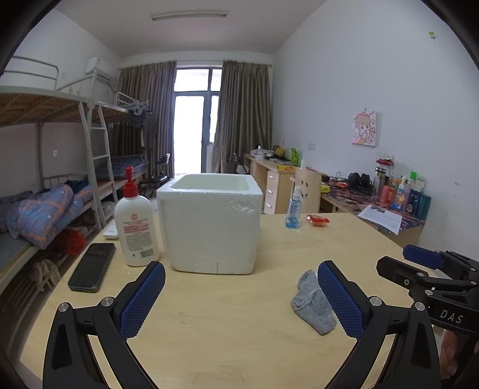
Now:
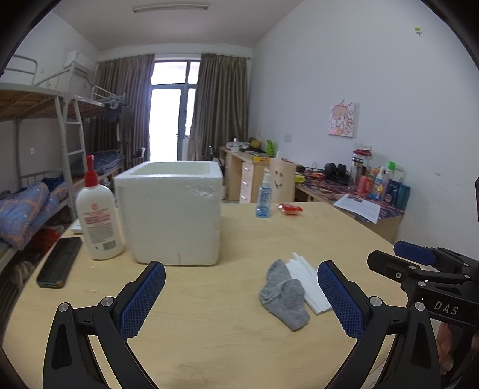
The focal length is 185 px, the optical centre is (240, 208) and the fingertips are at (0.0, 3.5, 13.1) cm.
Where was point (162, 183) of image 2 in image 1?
[205, 198]
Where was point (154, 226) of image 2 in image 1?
[196, 237]
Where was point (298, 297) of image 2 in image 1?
[327, 305]
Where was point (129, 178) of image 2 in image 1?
[171, 191]
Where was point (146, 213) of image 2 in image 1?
[188, 225]
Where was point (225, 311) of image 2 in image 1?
[261, 317]
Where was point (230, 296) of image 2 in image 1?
[266, 303]
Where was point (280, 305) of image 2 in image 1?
[310, 312]
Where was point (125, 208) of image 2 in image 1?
[167, 220]
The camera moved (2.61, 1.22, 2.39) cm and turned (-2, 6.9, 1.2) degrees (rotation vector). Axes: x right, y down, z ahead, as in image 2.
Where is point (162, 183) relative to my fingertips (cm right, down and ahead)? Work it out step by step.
In image 1: (205, 198)
Lens distortion: too large to triangulate
Depth ≈ 24.9 cm
Right of the camera ≈ -11.4 cm
Down from the camera ≈ -3.7 cm
From the fingertips = (right, down, depth) - fingertips = (-11.4, -3.7, 24.9) - (0.0, 3.5, 13.1) = (-11.4, -7.2, 11.8) cm
Would the fingertips close on that exact spot? no
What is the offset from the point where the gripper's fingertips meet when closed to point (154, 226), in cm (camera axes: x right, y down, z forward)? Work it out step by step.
In image 1: (196, 237)
Lens distortion: too large to triangulate
Depth ≈ 27.1 cm
Right of the camera ≈ -13.7 cm
Down from the camera ≈ 2.8 cm
From the fingertips = (right, down, depth) - fingertips = (-13.7, 2.8, 27.1) - (0.0, 3.5, 13.1) = (-13.7, -0.7, 14.0) cm
Would the fingertips close on that exact spot? no
